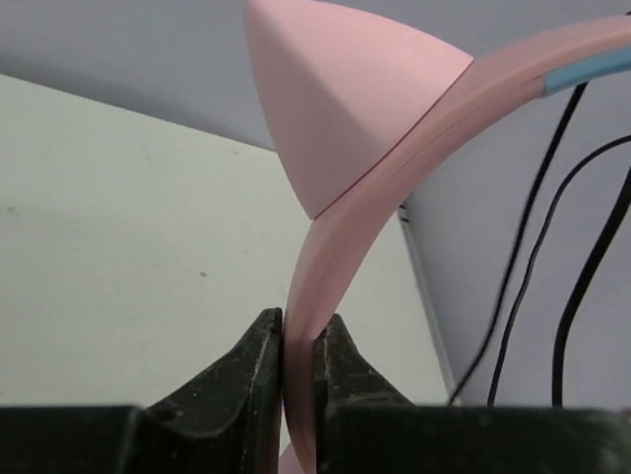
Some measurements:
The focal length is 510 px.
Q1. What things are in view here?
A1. A pink cat-ear headband, black gripper fingers, dark cables and a pale flat surface

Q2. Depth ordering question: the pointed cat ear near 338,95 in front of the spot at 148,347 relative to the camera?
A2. Yes.

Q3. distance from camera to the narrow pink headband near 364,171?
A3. Approximately 4 inches.

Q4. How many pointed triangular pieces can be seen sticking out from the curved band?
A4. One

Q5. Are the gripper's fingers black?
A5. Yes

